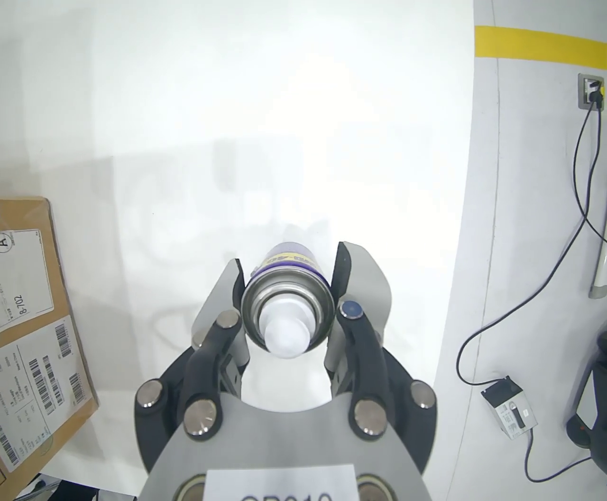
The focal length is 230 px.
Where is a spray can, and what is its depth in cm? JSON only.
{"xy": [286, 303], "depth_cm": 8.3}
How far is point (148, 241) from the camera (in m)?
0.196
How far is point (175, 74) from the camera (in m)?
0.168
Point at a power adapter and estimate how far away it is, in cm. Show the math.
Position in the image: (510, 412)
Edges: (494, 416), (526, 397)
Size in pixels = √((526 - 494)² + (416 - 397)²) = 37 px
Physical size ≈ 13.5 cm
Depth = focal length × physical size / size in pixels = 230 × 13.5 / 37 = 83.9 cm
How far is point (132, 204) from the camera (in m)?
0.189
